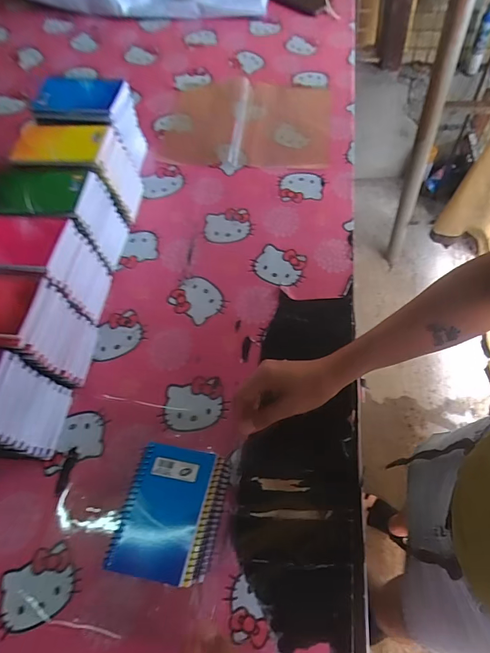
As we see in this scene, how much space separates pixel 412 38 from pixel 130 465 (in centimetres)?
201.6

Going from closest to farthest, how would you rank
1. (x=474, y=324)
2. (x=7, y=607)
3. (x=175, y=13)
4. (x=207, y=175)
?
(x=474, y=324), (x=7, y=607), (x=207, y=175), (x=175, y=13)

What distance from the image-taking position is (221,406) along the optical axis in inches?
20.76

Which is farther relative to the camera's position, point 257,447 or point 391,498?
point 391,498

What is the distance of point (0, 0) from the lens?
3.977 feet

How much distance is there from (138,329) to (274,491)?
31.2 centimetres

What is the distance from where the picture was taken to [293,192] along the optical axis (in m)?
0.71

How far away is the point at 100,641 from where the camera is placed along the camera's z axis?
41.2 centimetres

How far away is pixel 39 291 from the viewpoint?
20.18 inches

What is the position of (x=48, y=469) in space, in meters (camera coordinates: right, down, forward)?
(-0.242, 0.185, 0.522)

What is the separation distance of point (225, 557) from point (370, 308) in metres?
1.31

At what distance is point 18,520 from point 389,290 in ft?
4.92

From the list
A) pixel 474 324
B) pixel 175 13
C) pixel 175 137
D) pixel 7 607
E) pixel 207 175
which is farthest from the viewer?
pixel 175 13

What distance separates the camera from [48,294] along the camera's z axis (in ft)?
1.71

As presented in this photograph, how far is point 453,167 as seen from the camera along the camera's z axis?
1.87m

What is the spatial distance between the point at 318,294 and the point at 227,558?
1.236 ft

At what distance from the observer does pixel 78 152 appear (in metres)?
0.64

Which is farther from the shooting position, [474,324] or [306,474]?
[306,474]

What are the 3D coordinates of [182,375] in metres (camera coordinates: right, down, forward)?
(-0.082, 0.072, 0.558)

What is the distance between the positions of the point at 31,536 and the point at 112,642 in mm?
157

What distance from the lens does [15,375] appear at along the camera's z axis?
483mm

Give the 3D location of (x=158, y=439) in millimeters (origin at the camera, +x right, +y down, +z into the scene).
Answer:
(-107, 151, 515)

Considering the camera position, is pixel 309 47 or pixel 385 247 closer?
pixel 309 47
